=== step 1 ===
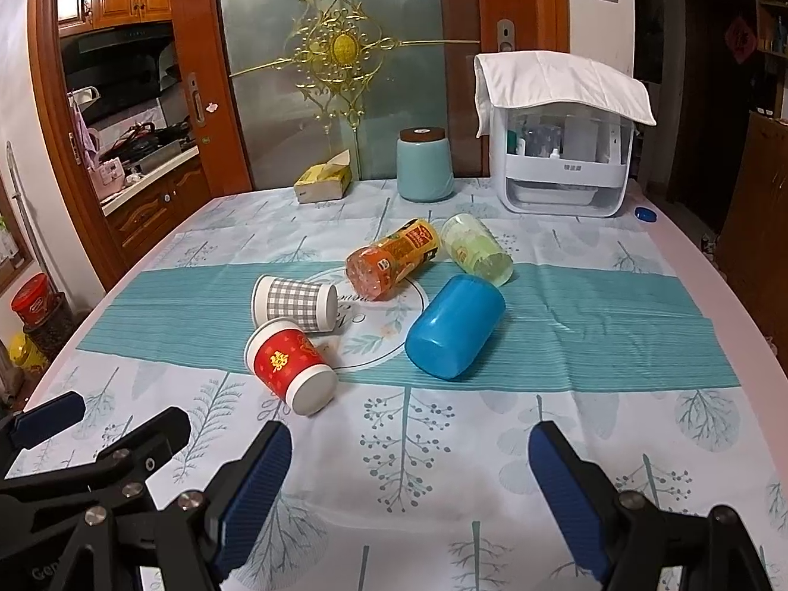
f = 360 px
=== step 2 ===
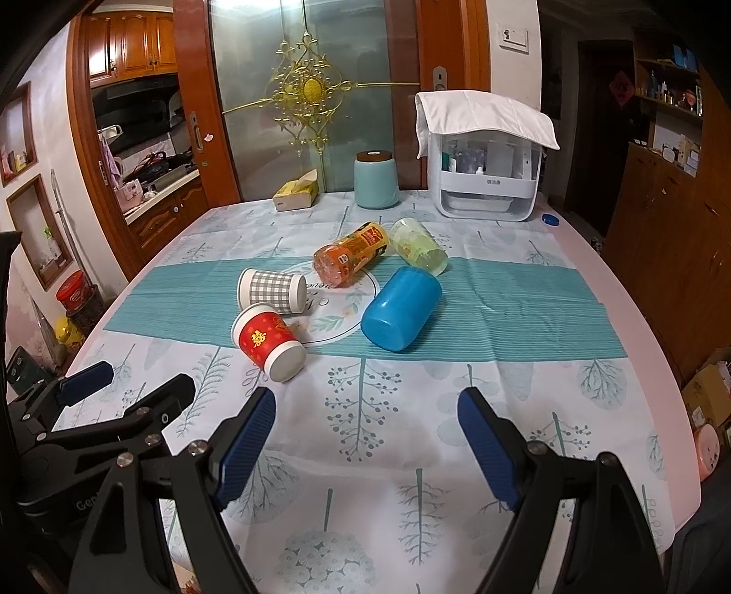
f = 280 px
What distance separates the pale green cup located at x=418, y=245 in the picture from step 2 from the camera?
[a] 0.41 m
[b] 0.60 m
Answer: a
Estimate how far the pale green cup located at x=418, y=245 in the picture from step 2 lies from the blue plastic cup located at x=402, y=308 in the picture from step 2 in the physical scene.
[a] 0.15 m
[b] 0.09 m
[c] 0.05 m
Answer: a
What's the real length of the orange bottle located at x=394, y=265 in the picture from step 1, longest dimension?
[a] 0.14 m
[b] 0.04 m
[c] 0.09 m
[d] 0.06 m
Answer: a
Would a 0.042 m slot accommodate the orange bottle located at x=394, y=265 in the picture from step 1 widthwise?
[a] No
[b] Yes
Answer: a
